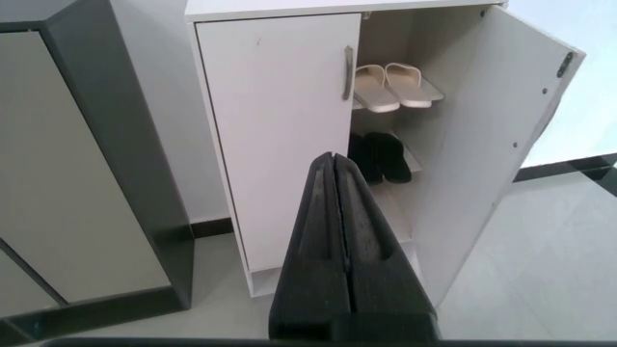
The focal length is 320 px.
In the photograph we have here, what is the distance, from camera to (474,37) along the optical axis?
0.561m

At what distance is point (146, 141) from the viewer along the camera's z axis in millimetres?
722

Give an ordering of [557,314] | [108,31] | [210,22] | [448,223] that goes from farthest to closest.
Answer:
[557,314], [448,223], [108,31], [210,22]

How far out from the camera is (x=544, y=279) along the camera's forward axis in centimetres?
98.9

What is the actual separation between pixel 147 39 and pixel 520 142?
745 mm

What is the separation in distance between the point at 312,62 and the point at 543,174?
1289 mm

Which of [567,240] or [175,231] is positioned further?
[567,240]

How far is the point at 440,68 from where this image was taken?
67.6 centimetres

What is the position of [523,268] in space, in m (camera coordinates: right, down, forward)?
(0.696, 0.290, 1.008)

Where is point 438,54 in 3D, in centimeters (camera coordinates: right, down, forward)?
(28.5, -26.3, 67.8)

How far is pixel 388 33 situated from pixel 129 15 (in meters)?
0.575

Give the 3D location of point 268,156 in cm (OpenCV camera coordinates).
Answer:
(-6.9, -3.9, 59.9)

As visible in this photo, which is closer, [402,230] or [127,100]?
[127,100]

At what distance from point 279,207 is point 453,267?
0.452 meters

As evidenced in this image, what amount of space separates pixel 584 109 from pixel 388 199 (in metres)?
0.849

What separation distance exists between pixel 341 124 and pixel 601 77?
3.564 feet

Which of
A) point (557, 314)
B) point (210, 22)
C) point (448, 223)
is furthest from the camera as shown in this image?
point (557, 314)

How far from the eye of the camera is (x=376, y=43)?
2.581 ft

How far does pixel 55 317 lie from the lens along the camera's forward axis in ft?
2.785

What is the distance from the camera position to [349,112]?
0.577 meters

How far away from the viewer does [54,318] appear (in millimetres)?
849

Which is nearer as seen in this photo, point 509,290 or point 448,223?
point 448,223

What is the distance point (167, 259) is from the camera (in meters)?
0.754
